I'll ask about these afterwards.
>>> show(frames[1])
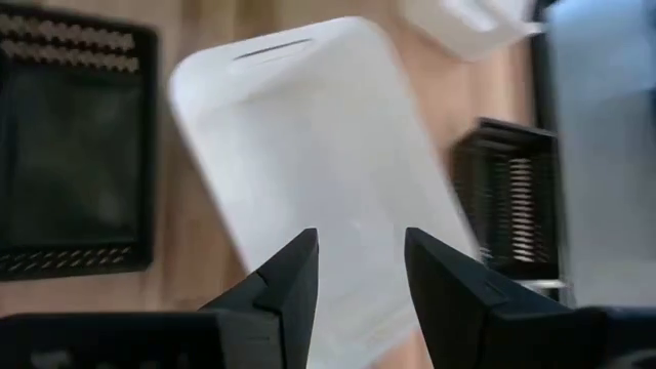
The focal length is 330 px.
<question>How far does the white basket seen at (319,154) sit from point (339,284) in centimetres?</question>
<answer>Approx. 11.9 centimeters</answer>
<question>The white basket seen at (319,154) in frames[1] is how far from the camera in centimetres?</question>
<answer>Approx. 30.7 centimeters</answer>
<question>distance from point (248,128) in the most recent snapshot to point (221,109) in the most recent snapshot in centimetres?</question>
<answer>Approx. 2.6 centimeters</answer>
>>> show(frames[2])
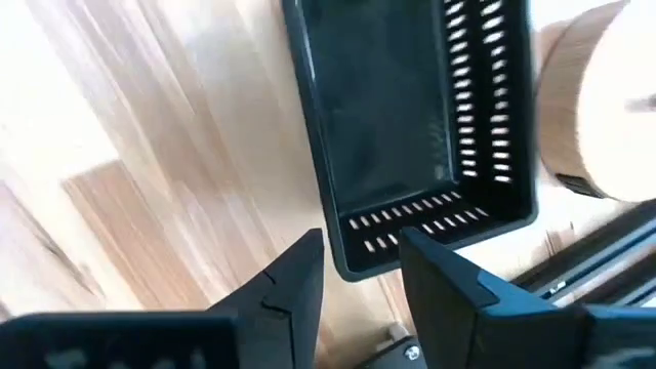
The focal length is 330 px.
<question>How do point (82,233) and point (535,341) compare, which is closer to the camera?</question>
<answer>Point (535,341)</answer>
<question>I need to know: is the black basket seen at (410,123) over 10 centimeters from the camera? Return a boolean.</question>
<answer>True</answer>
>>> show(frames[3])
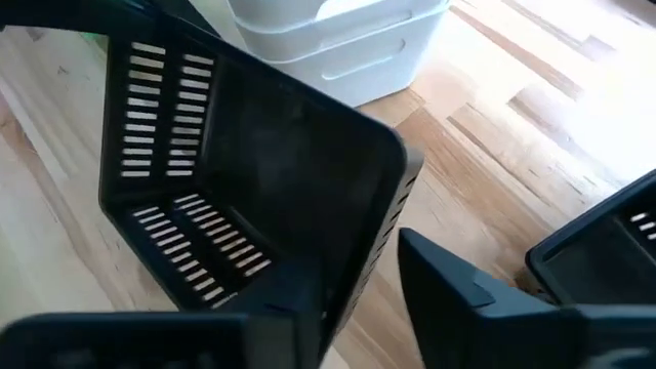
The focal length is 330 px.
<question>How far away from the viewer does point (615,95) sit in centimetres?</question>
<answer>Approx. 27.1 centimeters</answer>
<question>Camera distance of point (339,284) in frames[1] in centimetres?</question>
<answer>Approx. 29.8 centimeters</answer>
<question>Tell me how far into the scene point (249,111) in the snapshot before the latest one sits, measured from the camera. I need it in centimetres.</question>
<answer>Approx. 18.8 centimeters</answer>
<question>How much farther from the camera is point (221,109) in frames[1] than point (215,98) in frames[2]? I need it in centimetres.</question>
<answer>9.2 centimeters</answer>
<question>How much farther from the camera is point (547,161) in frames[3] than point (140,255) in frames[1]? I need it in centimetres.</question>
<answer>3.6 centimeters</answer>
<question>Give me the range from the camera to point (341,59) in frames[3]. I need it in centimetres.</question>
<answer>Approx. 20.5 centimeters</answer>
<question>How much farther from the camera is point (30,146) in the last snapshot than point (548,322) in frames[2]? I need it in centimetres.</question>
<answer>22.2 centimeters</answer>
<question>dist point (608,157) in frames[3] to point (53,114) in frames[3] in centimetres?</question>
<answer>Approx. 44.8 centimeters</answer>
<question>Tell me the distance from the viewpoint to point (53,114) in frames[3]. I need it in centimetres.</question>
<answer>Approx. 27.7 centimeters</answer>
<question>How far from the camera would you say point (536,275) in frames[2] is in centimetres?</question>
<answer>Approx. 26.2 centimeters</answer>
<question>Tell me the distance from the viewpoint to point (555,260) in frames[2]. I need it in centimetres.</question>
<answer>Approx. 26.8 centimeters</answer>
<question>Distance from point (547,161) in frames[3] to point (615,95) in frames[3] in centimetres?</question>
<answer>Approx. 9.1 centimeters</answer>
